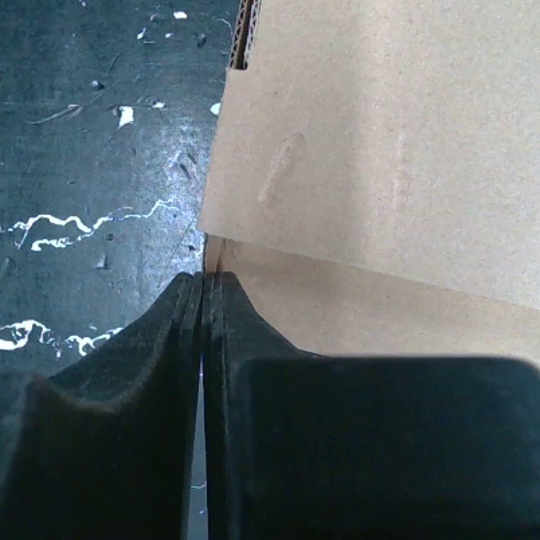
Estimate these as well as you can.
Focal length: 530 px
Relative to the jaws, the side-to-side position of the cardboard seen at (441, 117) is 2.2in right.
